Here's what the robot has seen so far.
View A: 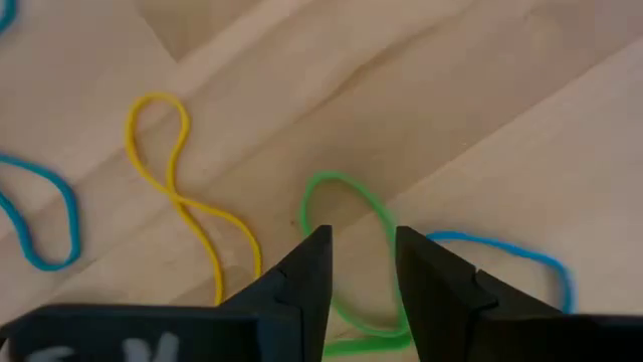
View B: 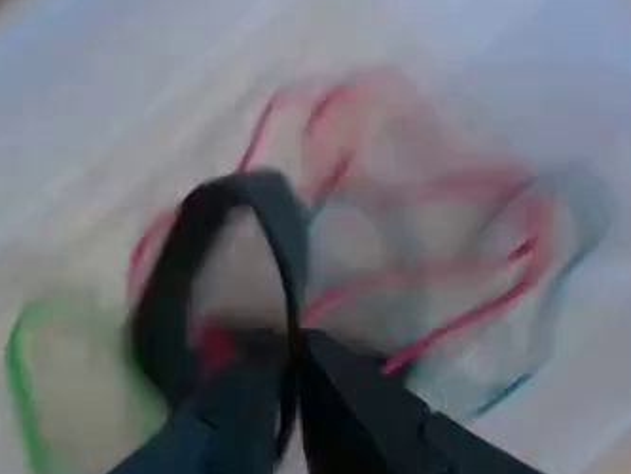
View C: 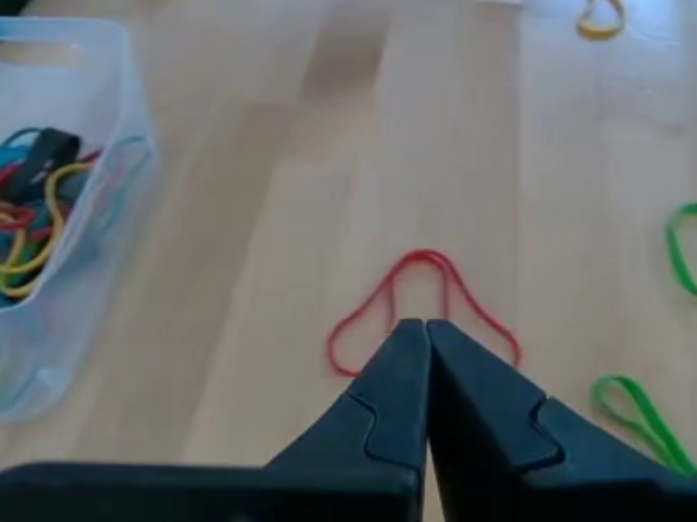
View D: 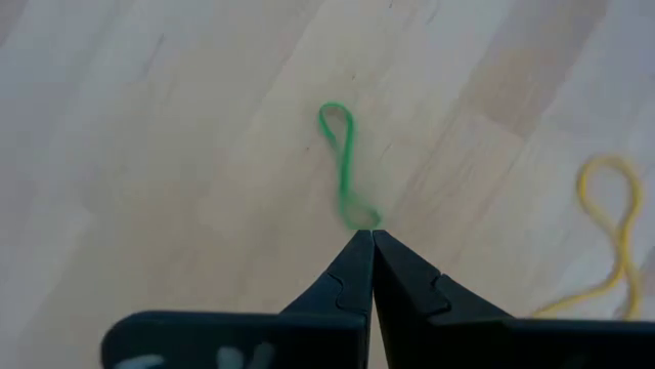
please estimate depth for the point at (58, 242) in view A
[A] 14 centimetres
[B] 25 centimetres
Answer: A
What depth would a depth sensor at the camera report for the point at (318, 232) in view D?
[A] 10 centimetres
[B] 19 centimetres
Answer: B
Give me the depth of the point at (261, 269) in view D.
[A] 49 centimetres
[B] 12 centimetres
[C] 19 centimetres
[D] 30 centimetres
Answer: C
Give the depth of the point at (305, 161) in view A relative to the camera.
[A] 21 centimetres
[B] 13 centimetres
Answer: B
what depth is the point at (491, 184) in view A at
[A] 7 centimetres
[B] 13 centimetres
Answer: B
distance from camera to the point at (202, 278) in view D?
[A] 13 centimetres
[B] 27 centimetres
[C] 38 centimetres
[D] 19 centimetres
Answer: D
